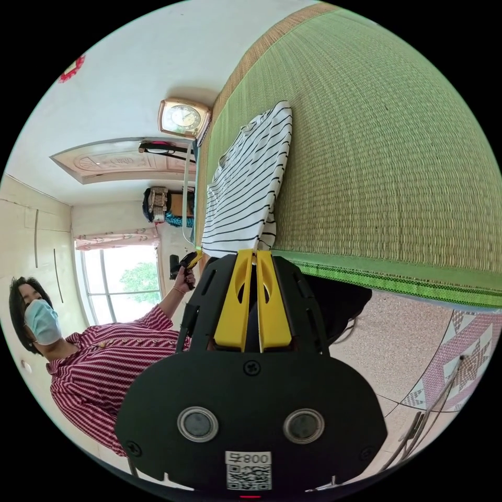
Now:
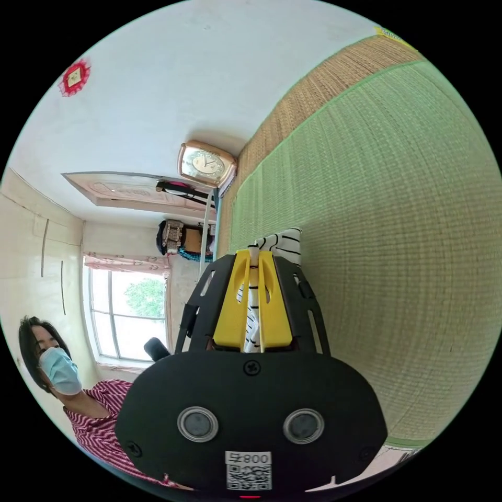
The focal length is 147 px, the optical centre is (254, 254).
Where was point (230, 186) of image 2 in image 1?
[206, 133]
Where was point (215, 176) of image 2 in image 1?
[193, 128]
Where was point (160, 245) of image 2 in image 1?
[146, 212]
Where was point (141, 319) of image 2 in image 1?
[136, 294]
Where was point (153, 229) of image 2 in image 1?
[139, 201]
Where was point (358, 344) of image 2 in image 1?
[299, 154]
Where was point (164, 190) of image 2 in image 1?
[146, 150]
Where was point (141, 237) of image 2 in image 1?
[128, 210]
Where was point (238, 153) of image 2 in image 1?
[212, 103]
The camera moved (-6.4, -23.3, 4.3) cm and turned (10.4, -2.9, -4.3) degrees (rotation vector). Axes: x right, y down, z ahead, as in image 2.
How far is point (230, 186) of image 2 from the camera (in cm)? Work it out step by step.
Same point in image 1: (206, 133)
Lens distortion: too large to triangulate
Depth by eye ≈ 78.9 cm
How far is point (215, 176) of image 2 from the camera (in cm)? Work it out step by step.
Same point in image 1: (193, 128)
Lens distortion: too large to triangulate
Depth by eye ≈ 83.2 cm
